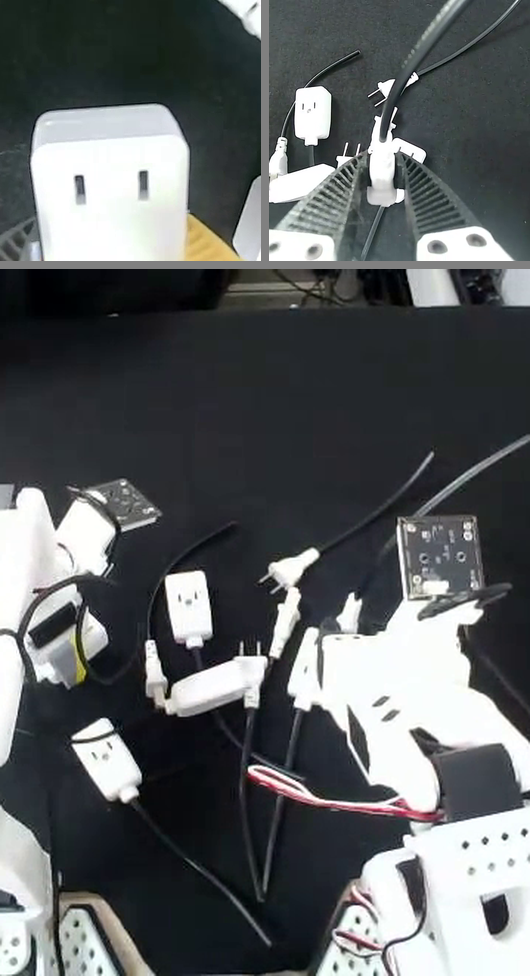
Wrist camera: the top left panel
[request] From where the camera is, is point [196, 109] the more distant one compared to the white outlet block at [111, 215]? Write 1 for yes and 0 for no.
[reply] 1
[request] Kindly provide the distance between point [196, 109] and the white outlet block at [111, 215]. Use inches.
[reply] 2.0 inches.
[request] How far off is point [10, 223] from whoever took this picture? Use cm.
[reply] 14.4 centimetres.
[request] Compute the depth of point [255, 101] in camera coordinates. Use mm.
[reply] 140 millimetres.
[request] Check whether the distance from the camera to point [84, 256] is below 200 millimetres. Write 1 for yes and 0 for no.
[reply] 1
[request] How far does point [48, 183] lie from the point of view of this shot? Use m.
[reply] 0.096 metres.
